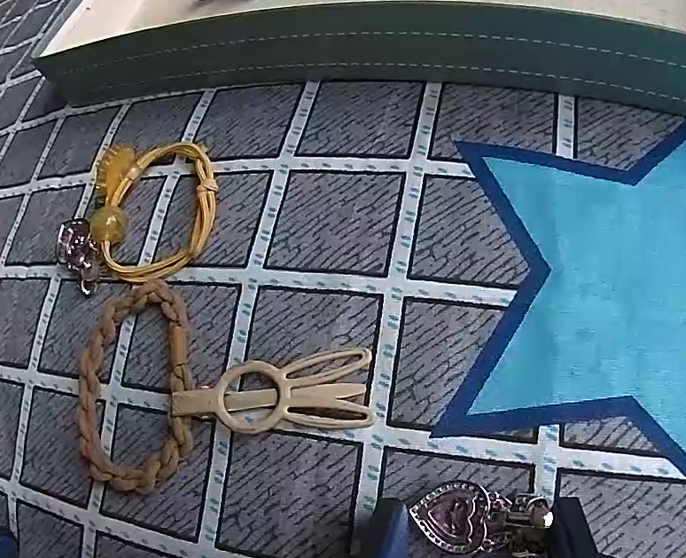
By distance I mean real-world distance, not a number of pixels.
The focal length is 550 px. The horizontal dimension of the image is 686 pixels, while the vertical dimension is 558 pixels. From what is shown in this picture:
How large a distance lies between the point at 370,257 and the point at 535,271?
0.149ft

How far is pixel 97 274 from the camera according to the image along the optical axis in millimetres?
174

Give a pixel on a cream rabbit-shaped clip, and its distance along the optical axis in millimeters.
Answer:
(277, 391), 140 millimeters

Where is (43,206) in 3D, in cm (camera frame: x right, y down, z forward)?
(-12.9, -3.6, 20.7)

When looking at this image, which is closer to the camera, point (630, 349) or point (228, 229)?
point (630, 349)

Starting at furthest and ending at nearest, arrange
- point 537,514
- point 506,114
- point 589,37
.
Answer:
1. point 506,114
2. point 589,37
3. point 537,514

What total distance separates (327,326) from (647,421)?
0.284 feet

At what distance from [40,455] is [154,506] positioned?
0.178ft

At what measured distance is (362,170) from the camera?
16.5 centimetres

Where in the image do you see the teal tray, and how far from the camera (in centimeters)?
(419, 50), 16.0 centimeters

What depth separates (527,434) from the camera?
0.122 metres

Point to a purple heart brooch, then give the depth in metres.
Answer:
[477,517], 0.115 metres

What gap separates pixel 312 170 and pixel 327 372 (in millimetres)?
65

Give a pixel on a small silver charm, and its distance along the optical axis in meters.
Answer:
[78, 254], 0.177 meters

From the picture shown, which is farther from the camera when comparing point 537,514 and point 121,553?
point 121,553

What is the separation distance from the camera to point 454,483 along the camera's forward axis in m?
0.121

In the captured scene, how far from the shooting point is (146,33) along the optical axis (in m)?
0.174

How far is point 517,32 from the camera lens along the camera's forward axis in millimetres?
141

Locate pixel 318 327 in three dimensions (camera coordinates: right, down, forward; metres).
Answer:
(-0.007, 0.013, 0.147)

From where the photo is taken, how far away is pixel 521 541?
4.32 inches

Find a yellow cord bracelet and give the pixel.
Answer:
[162,214]

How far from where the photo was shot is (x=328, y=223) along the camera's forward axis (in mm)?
160
